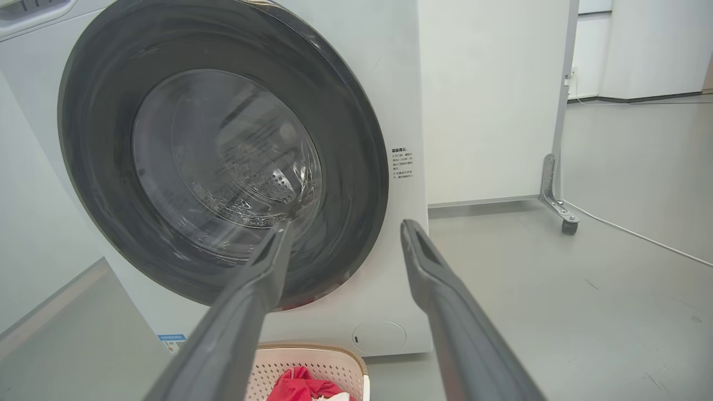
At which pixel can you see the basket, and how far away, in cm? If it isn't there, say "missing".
(289, 358), 54.1 centimetres
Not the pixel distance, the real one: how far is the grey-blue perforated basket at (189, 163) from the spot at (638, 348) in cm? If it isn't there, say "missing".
missing
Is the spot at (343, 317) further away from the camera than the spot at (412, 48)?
yes
